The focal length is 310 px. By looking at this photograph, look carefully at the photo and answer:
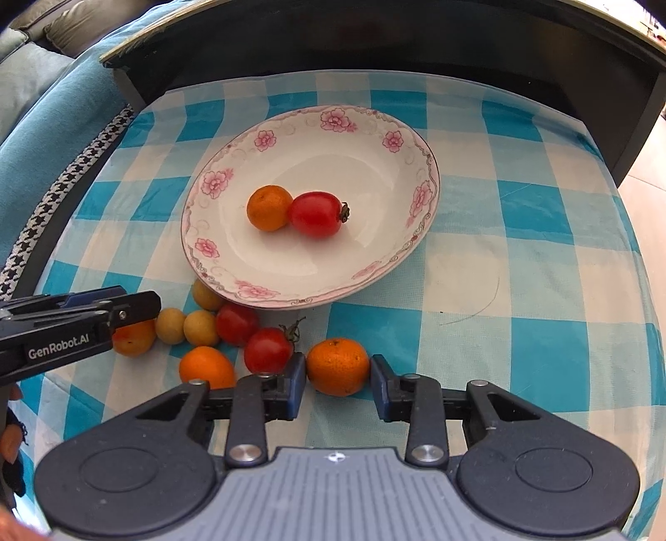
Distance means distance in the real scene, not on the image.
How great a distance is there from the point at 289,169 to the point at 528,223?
0.192 metres

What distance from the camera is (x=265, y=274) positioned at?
7.95 inches

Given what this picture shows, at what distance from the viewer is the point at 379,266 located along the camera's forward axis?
0.164 m

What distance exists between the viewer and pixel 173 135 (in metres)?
0.305

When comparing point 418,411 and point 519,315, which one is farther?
point 519,315

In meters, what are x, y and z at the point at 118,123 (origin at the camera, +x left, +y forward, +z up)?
(0.316, 0.316, 0.240)

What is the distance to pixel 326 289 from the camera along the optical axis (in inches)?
6.90

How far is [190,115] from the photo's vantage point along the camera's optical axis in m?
0.305

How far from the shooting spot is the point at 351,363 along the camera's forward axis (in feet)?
0.435

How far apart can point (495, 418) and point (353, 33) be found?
0.307 metres

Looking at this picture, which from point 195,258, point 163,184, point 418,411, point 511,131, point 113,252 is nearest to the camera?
point 418,411

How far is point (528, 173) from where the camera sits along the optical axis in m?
0.206

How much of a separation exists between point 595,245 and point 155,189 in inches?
15.89

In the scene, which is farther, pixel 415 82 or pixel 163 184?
pixel 163 184

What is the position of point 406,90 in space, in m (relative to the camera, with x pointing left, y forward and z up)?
(-0.069, 0.251, 0.194)

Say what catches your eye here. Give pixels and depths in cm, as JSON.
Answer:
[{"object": "flowered plate", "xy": [333, 120], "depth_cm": 23.5}, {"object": "small orange", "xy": [338, 366], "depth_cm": 13.1}, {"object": "red tomato", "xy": [317, 214], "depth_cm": 18.9}]

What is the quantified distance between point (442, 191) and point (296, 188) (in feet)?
0.367

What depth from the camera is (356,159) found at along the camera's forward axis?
0.231 meters
